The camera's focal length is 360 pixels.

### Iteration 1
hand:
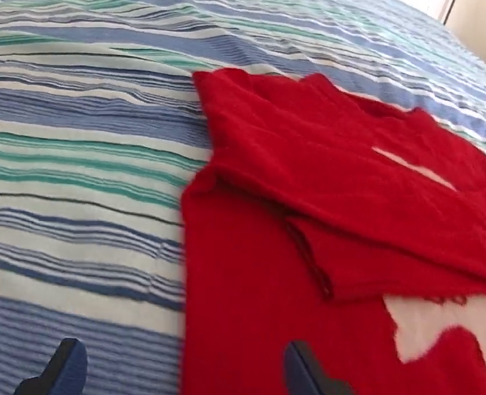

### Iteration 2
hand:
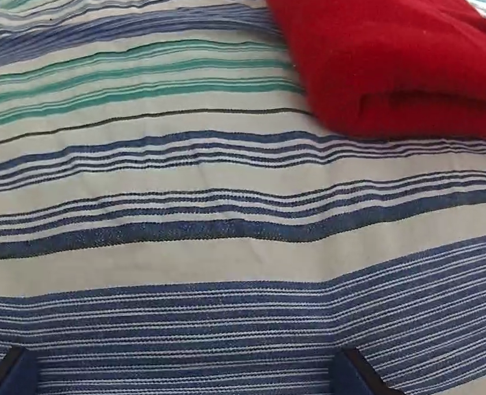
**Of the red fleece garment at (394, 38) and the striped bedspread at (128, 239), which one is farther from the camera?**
The red fleece garment.

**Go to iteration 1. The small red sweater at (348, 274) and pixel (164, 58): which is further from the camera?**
Pixel (164, 58).

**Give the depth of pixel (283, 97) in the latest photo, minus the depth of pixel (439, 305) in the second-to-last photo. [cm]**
-4.1 cm.

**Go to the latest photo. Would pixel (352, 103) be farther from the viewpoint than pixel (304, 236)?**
Yes.

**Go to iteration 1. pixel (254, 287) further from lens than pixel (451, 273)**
No.

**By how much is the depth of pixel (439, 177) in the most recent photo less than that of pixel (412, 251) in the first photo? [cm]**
7.9 cm.

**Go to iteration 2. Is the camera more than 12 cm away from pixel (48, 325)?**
No.

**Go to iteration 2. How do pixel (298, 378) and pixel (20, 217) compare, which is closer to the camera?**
Pixel (298, 378).

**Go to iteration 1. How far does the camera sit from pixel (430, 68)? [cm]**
61.7 cm.

